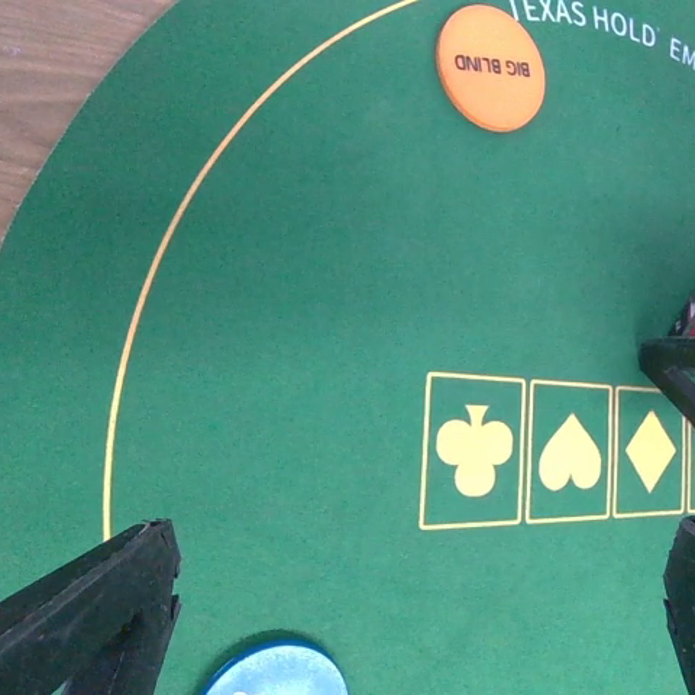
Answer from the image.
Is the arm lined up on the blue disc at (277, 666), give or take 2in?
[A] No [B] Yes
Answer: A
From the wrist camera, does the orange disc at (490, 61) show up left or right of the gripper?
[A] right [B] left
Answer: A
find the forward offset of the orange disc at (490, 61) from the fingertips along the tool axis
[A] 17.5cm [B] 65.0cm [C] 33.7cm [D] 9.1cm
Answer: A
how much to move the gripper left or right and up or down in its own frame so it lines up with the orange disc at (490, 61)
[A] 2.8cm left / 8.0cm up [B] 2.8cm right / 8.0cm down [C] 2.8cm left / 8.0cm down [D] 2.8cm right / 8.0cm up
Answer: D
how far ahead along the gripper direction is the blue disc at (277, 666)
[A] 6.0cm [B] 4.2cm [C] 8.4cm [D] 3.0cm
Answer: B
